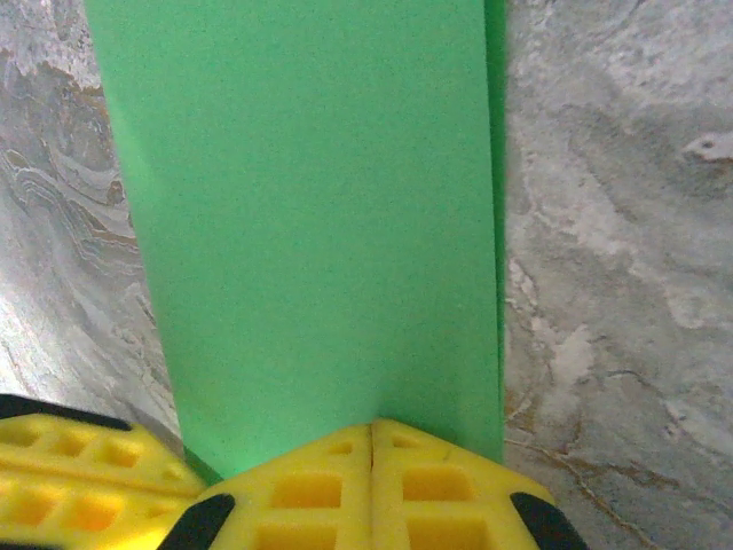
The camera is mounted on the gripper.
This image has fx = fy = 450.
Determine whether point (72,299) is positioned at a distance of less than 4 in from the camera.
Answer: no
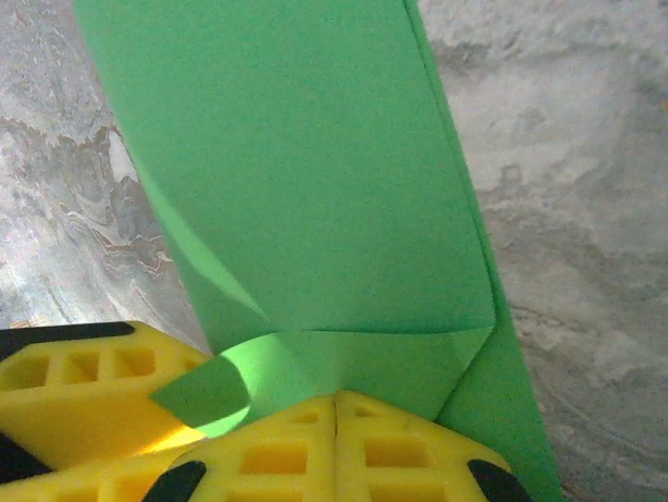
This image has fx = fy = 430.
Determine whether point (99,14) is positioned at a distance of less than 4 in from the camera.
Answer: no
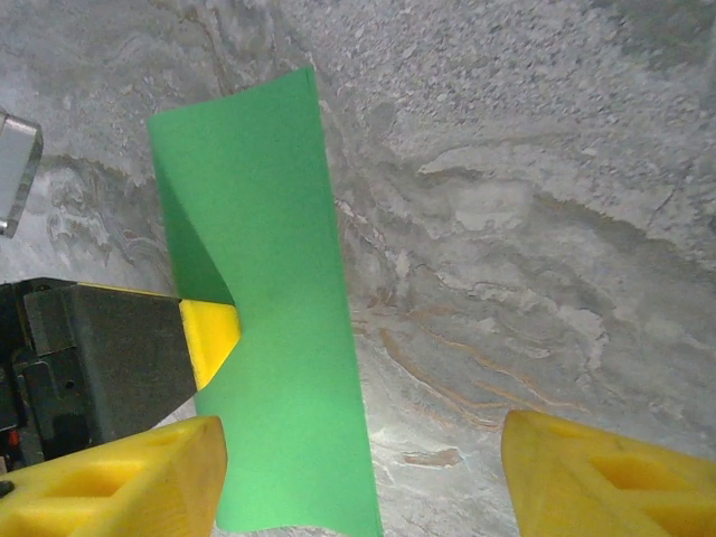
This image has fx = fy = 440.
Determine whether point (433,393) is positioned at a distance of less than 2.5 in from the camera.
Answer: no
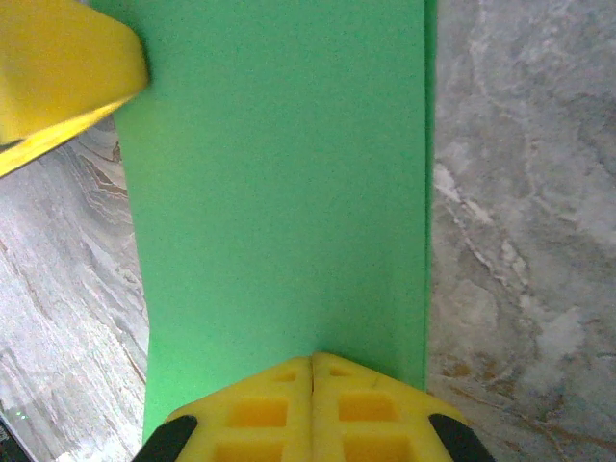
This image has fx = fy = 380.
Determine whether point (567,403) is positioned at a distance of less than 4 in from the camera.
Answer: yes
